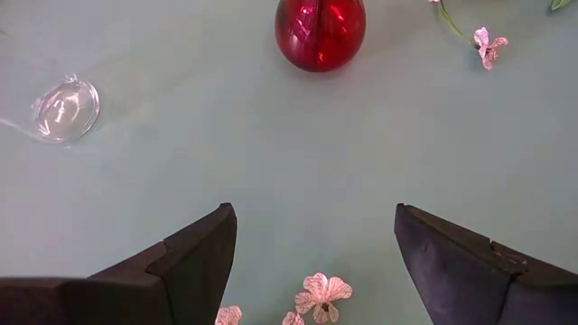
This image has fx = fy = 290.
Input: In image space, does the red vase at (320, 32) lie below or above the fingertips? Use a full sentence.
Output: The red vase at (320, 32) appears above the fingertips in the picture.
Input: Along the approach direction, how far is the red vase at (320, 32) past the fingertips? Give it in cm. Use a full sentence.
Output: The remaining forward travel before the fingers are even with the red vase at (320, 32) is 12.7 centimeters.
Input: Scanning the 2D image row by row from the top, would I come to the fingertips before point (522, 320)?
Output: Yes.
